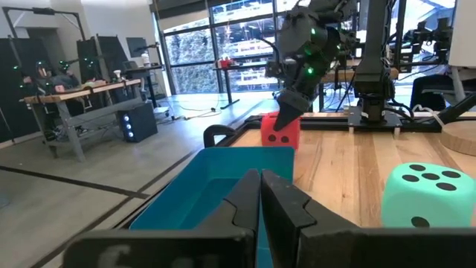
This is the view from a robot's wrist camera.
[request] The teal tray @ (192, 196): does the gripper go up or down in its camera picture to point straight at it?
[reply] Down
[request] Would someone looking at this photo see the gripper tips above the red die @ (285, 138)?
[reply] No
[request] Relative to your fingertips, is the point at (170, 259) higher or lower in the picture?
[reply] Lower
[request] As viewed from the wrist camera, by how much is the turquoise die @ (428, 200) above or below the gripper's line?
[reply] Down 3.9 inches
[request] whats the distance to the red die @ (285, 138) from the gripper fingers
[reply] About 16.8 inches
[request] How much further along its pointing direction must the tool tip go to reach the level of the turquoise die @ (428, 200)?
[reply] About 4.9 inches
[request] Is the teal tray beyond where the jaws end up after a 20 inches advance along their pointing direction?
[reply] No
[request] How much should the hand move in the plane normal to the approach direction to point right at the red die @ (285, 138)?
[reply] Right 3.5 inches and down 5.0 inches
